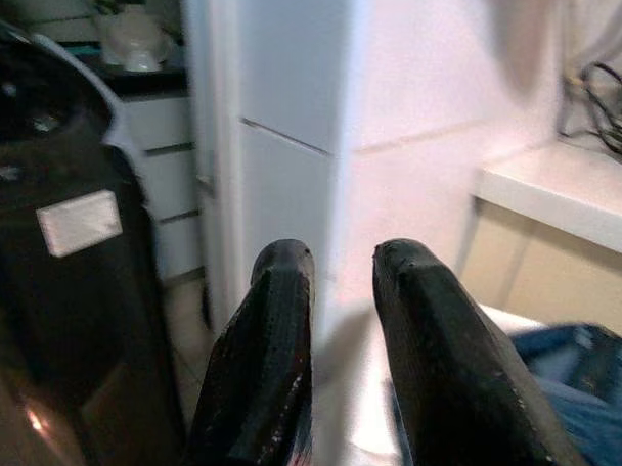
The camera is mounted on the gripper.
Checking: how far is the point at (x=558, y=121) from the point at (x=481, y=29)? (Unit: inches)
~8.5 in.
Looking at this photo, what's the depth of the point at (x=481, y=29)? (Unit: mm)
~291 mm.
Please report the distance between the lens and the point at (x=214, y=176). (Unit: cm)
~37.7 cm.
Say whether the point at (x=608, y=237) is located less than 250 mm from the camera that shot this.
No.
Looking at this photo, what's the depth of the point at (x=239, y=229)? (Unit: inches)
~15.9 in.
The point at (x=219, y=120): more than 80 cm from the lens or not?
No.
